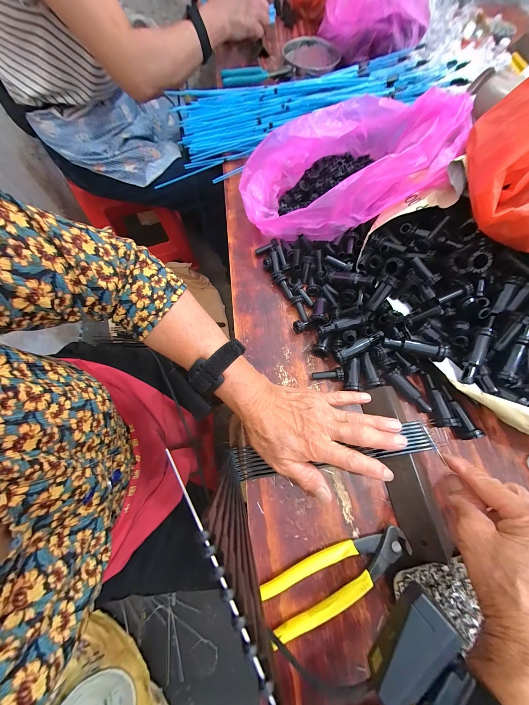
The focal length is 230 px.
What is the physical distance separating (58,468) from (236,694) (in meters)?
1.044

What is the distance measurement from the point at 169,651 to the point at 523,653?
1.053m

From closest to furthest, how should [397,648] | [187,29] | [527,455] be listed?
[397,648] → [527,455] → [187,29]

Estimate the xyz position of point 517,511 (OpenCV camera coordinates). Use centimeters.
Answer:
(19.7, 12.4, 18.2)

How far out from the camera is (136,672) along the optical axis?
0.688 meters

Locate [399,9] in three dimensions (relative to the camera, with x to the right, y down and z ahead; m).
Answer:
(0.270, -0.687, 0.469)

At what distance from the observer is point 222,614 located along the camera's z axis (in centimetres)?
74.7

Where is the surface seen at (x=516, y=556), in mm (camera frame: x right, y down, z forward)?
(180, 146, 167)

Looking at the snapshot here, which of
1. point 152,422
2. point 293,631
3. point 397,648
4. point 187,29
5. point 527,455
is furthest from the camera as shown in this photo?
point 187,29

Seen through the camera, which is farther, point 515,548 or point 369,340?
point 369,340

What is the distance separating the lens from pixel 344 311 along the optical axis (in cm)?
31.3

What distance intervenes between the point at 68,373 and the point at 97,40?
0.723 m

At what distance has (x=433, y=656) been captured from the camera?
0.512 feet

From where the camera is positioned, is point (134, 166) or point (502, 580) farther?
point (134, 166)

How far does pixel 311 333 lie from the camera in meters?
0.333

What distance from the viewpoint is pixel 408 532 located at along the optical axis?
0.251 metres

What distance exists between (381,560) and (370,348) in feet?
0.747

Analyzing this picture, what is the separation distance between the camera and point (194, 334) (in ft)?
0.796

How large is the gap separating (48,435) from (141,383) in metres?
0.266

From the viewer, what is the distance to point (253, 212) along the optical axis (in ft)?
1.137

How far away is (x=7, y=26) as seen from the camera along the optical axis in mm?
450

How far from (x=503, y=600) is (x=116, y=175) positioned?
3.467 ft

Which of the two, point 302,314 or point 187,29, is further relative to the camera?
point 187,29
